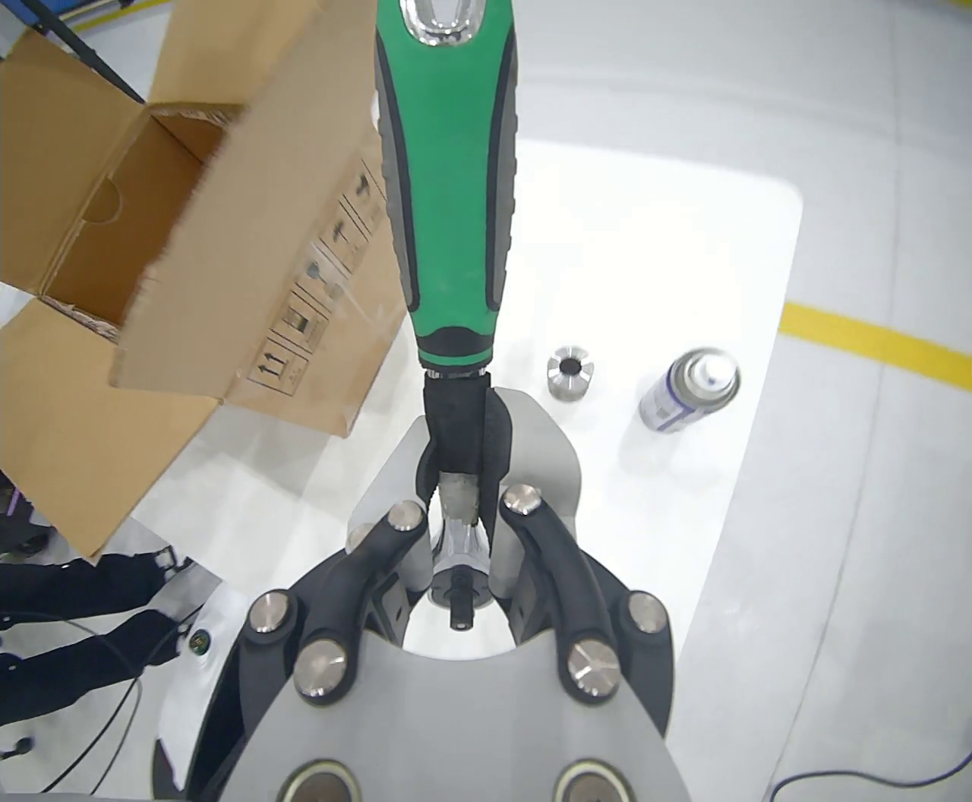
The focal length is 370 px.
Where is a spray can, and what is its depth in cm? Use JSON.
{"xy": [689, 390], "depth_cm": 23.9}
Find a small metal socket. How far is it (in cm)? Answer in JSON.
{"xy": [572, 371], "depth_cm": 30.5}
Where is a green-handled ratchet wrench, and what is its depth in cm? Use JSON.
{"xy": [447, 190], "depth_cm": 6.9}
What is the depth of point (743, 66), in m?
1.109
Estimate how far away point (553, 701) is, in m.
0.053
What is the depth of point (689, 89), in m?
1.140
